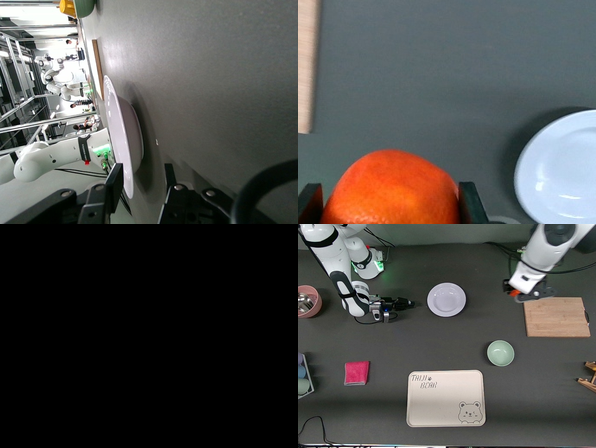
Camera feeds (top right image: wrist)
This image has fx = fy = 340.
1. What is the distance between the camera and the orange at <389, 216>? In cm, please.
12.9
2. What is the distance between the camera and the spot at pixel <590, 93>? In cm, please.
52.2
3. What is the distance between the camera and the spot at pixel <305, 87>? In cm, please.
48.6
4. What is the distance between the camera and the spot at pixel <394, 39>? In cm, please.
47.7
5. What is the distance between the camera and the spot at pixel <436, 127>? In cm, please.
53.5
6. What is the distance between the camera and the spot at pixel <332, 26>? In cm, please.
46.5
